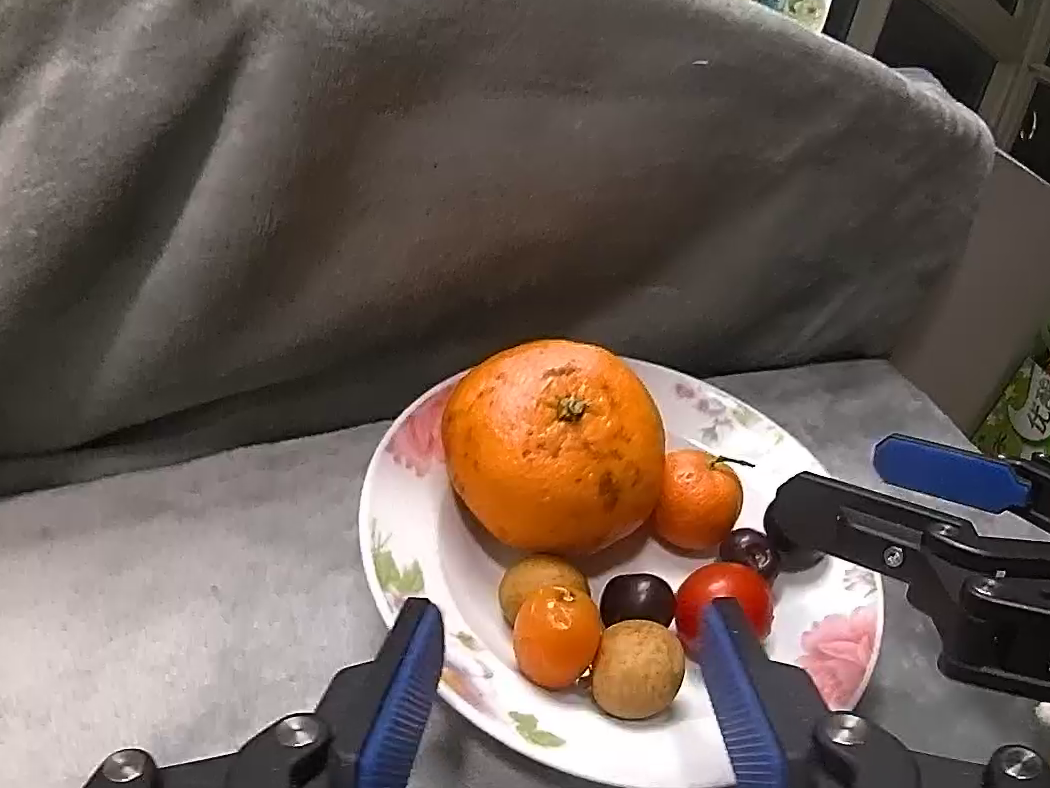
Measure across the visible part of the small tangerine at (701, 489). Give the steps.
Actual size ≈ 3.8 cm
Edges: (687, 554), (710, 453)
Size in pixels = √((710 − 687)² + (554 − 453)²) = 104 px
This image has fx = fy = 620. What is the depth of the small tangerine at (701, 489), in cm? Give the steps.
Depth = focal length × actual size ÷ size in pixels = 620 × 3.8 ÷ 104 = 22.7 cm
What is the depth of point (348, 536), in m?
0.201
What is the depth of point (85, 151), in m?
0.118
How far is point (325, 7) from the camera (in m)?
0.130
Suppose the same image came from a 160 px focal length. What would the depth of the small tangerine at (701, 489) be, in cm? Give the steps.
Depth = focal length × actual size ÷ size in pixels = 160 × 3.8 ÷ 104 = 5.8 cm
